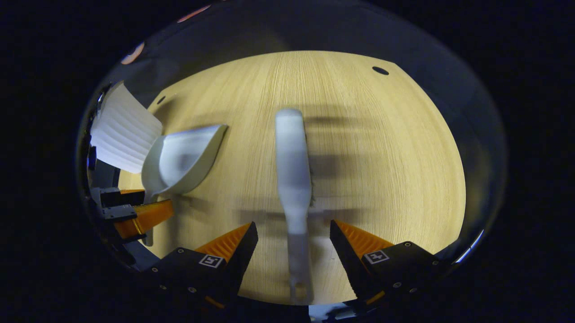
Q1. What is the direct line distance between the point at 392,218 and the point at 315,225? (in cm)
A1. Just about 11.4 cm.

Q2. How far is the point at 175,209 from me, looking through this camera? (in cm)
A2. Approximately 19.1 cm.

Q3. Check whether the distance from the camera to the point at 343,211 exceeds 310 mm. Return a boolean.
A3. False

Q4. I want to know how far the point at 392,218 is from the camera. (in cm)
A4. Somewhere near 15.1 cm.

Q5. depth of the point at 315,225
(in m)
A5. The point at 315,225 sits about 0.164 m away.

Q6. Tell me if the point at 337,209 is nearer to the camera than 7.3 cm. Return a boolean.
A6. False

